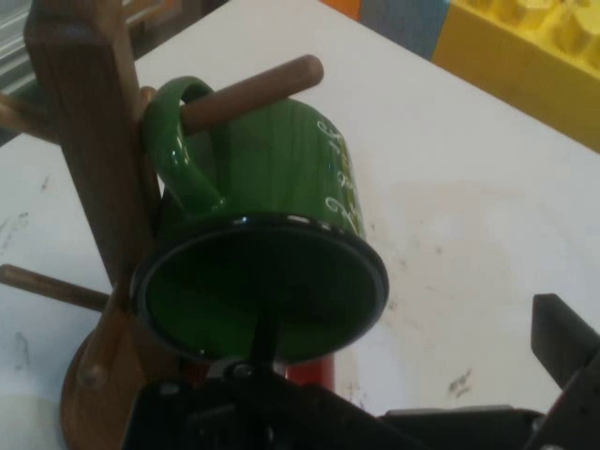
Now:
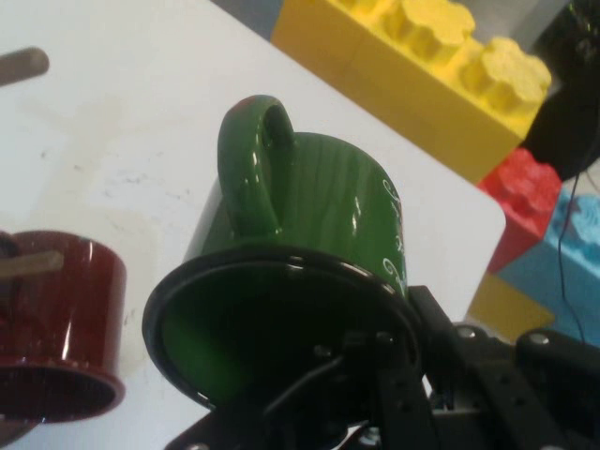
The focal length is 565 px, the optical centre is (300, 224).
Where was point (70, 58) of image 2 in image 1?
hidden
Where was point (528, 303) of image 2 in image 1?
out of view
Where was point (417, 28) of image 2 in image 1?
[594, 38]
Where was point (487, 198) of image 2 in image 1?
out of view
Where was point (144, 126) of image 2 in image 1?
hidden
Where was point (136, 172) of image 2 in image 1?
hidden
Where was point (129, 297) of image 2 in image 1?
hidden
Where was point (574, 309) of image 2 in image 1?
out of view
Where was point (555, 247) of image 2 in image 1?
out of view
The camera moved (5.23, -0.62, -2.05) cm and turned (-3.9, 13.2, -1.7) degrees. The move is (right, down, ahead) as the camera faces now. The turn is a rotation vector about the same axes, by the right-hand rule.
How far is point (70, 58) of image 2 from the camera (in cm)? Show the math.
In image 1: hidden, so can't triangulate
Estimated depth ≈ 57.2 cm
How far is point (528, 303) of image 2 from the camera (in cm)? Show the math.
In image 1: out of view, so can't triangulate
Estimated depth ≈ 120.0 cm
